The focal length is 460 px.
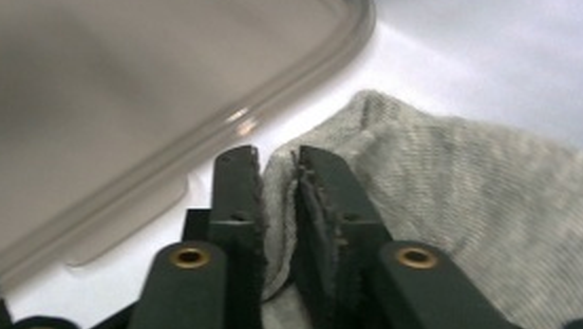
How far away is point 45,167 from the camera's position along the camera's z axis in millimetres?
147

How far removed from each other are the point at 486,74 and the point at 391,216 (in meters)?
0.08

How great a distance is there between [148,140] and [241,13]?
0.218 feet

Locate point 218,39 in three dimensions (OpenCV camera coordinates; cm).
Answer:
(-2.8, -4.8, 17.3)

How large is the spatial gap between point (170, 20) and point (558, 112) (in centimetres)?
14.0

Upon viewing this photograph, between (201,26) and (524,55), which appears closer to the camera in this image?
(524,55)

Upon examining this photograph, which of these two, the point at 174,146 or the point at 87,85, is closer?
the point at 174,146

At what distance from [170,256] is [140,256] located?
0.228ft

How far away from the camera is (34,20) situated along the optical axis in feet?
0.64

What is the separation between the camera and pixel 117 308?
0.12 metres

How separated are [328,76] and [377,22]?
0.108 feet

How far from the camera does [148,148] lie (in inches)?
5.75

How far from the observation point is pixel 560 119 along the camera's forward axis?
140 millimetres

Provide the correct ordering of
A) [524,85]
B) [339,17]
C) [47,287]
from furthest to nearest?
[339,17]
[524,85]
[47,287]

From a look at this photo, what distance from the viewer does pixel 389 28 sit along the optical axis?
169 mm

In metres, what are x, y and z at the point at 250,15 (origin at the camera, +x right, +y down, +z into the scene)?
(-0.016, -0.058, 0.178)

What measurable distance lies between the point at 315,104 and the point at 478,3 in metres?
0.07

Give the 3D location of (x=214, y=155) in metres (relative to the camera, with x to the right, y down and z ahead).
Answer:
(-0.024, -0.003, 0.143)

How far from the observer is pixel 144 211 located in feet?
0.44

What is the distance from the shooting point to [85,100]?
16.3 centimetres

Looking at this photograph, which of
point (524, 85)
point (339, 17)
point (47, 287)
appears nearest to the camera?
point (47, 287)

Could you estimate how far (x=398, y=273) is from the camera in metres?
0.07

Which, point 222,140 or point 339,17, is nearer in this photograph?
point 222,140
